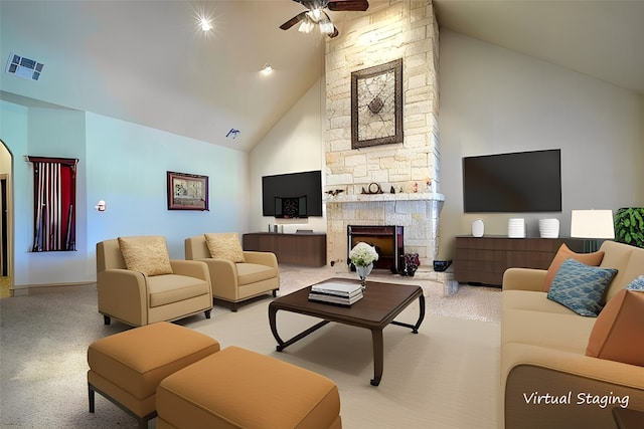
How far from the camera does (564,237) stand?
397 cm

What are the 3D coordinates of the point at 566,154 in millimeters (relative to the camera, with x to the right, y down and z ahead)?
(3483, -862, 4203)

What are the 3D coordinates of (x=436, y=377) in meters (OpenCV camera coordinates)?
(0.77, 1.10, 1.99)

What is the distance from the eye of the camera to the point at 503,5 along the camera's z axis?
145 inches

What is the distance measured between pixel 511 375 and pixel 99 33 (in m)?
5.25

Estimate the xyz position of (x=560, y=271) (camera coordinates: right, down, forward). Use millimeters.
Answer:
(1793, 430, 2209)

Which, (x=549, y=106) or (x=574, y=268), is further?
(x=549, y=106)

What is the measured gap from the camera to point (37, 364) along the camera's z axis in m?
2.23

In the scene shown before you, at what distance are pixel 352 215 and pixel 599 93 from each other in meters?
3.82

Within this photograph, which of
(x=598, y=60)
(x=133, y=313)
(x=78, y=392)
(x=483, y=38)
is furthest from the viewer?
(x=483, y=38)

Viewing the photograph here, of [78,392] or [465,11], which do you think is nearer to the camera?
[78,392]

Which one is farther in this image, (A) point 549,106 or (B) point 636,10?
(A) point 549,106

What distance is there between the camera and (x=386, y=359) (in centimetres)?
224

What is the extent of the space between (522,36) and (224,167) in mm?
5874

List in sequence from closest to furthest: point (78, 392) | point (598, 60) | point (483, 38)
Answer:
point (78, 392)
point (598, 60)
point (483, 38)

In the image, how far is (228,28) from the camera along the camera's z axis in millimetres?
4434

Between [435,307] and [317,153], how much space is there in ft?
13.2

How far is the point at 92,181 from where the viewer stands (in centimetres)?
466

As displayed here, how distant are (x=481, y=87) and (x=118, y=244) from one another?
5520 mm

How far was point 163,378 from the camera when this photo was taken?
1.45 metres

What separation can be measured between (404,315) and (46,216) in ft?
17.2

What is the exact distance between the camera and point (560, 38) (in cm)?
371

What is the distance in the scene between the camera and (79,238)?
15.0ft
